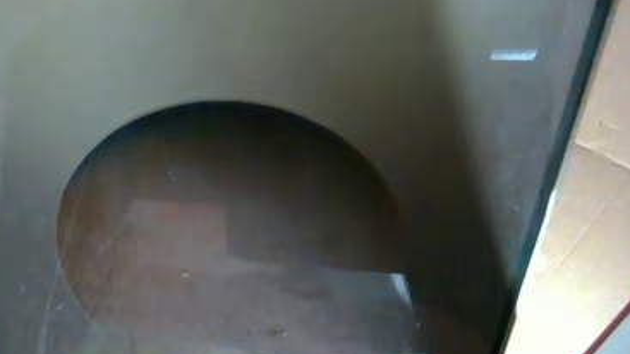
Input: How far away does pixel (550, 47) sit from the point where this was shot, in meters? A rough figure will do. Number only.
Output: 0.07
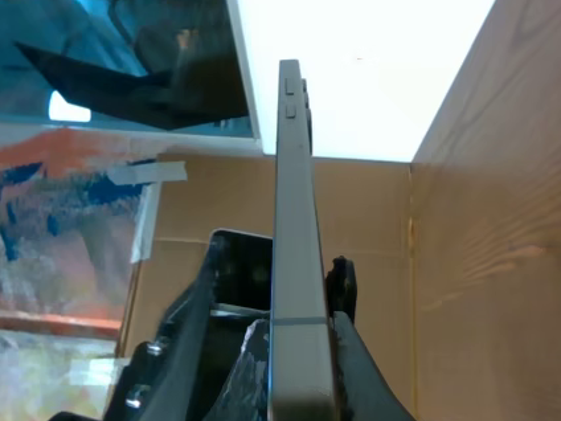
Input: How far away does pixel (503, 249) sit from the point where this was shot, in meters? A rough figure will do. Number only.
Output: 0.48
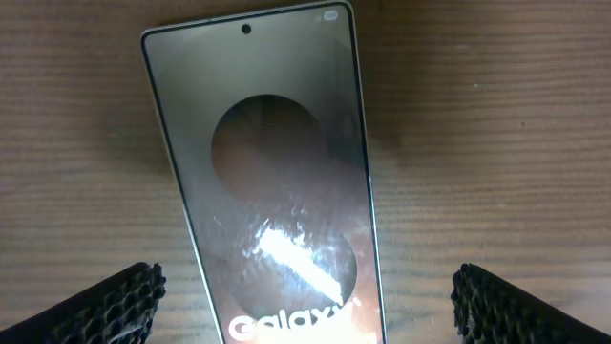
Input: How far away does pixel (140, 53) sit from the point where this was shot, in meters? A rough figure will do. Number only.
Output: 0.11
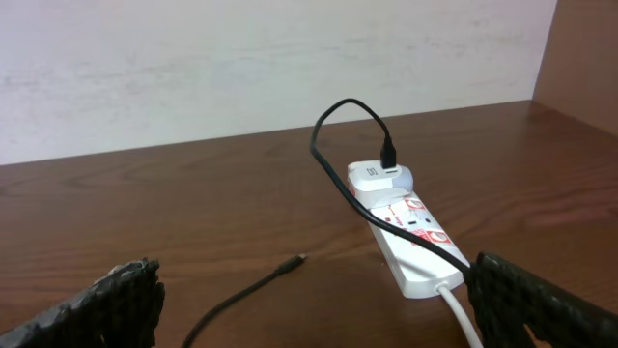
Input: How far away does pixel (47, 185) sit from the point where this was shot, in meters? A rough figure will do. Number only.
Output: 0.51
